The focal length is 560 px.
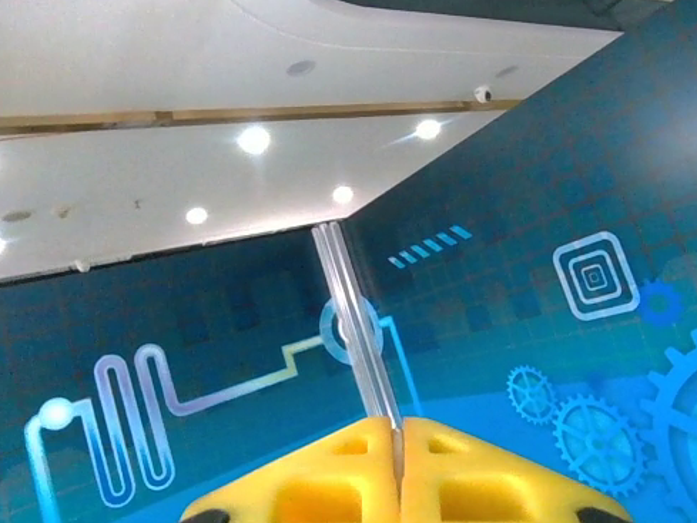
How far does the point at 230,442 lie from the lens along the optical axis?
2.845 feet

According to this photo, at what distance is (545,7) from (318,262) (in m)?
2.673

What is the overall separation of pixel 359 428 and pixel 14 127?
9.058 ft

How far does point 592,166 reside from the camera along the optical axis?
583 mm

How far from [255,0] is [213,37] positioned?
26.8 centimetres

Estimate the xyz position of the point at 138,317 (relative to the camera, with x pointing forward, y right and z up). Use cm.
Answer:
(85.0, -30.7, -8.1)

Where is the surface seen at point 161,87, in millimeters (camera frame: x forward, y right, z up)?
(2493, -818, 767)

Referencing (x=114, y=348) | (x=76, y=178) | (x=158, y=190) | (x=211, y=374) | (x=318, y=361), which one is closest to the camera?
(x=114, y=348)

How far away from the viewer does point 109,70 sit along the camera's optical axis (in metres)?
2.268

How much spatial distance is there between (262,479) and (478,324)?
29.05 inches

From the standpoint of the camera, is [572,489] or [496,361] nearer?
[572,489]

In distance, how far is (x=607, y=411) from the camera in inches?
24.88

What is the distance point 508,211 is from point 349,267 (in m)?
0.379

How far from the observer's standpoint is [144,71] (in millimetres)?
2346

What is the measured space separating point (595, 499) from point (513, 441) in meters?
0.764

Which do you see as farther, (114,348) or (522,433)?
(114,348)

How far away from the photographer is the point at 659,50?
49.7 centimetres

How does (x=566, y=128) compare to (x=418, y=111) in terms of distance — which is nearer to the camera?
(x=566, y=128)

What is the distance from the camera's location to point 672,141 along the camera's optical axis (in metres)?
0.507

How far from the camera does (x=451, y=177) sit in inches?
30.14

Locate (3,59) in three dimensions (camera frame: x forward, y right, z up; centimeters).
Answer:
(201.9, -120.8, 71.3)

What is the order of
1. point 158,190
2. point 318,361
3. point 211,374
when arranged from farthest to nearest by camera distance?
point 158,190 > point 318,361 > point 211,374

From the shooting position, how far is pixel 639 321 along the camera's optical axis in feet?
1.894
